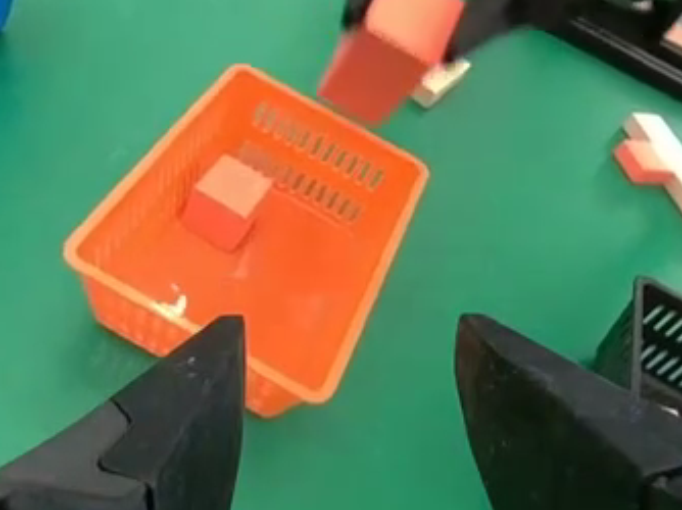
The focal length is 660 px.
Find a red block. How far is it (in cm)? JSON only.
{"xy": [644, 166], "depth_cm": 47.4}
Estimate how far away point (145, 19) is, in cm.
42.5
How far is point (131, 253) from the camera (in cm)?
29.6
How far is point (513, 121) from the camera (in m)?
0.48
